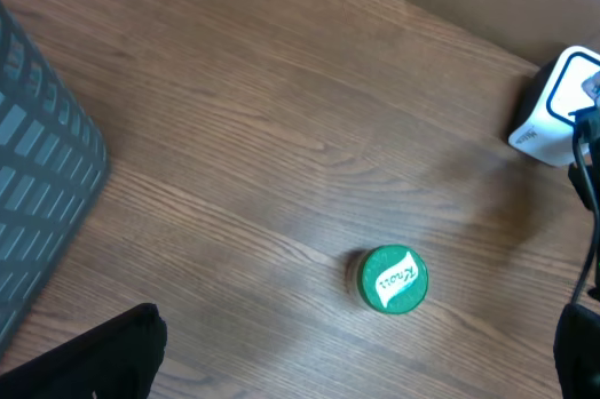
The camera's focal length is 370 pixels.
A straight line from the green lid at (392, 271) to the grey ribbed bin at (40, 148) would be 29.3 cm long.
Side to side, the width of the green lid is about 6.7 cm.
